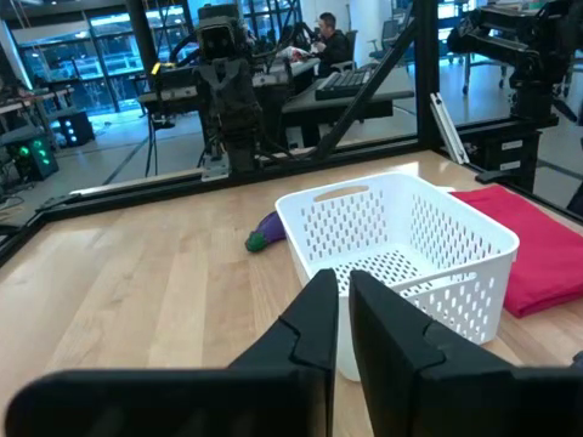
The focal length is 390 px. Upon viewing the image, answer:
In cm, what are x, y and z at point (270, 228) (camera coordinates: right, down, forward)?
(-2.6, 1.3, 49.3)

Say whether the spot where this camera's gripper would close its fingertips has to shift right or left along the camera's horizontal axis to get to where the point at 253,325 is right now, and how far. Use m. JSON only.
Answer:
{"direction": "left", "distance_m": 0.050}

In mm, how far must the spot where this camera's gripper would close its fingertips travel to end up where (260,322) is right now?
272

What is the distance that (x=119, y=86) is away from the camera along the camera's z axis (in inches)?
174.07

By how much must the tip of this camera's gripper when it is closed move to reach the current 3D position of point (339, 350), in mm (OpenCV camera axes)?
(20, 76, 174)

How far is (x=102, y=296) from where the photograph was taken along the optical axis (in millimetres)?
453

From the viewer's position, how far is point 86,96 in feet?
14.45

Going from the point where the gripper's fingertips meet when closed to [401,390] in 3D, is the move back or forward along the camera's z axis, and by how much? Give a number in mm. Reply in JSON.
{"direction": "back", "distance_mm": 44}

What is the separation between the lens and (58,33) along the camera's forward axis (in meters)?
4.27

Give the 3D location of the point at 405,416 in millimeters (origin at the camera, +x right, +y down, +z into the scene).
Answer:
(19, 33, 63)

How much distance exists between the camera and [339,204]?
1.397ft

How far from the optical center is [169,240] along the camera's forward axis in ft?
1.84

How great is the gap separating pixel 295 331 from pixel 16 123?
5018 mm

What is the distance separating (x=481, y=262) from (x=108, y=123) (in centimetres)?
492.7

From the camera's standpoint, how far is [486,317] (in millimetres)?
280

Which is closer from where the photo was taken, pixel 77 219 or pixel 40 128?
pixel 77 219

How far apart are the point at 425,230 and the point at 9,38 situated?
5205 mm

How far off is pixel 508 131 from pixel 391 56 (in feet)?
0.92

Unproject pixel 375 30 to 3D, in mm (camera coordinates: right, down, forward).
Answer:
(850, -1883, 3913)

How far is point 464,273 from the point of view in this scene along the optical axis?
0.26 meters

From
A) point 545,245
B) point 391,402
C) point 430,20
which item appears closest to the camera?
point 391,402

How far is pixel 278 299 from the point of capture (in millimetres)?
394

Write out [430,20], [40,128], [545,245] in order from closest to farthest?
[545,245]
[430,20]
[40,128]

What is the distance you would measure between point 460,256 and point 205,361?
0.777 ft

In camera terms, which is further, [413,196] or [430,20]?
[430,20]

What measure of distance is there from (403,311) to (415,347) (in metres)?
0.01

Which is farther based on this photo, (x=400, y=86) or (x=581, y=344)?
(x=400, y=86)
